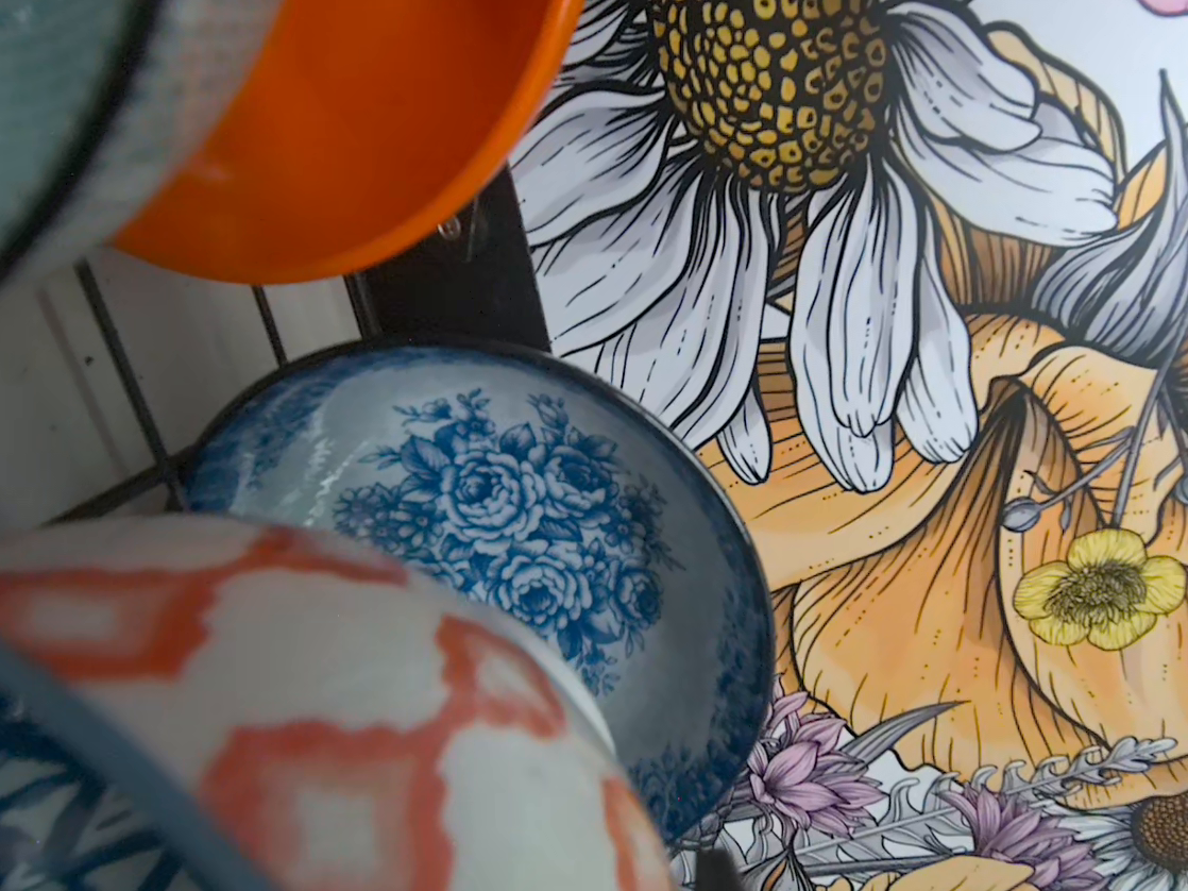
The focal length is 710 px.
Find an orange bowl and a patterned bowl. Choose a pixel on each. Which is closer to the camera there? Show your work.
Orange bowl: at (384, 110), depth ≈ 10.5 cm
Patterned bowl: at (469, 455), depth ≈ 16.9 cm
Compare the depths: 10.5 < 16.9
Closer to the camera: orange bowl
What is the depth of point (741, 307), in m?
0.29
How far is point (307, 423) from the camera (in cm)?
13.7
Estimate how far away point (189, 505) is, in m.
0.13
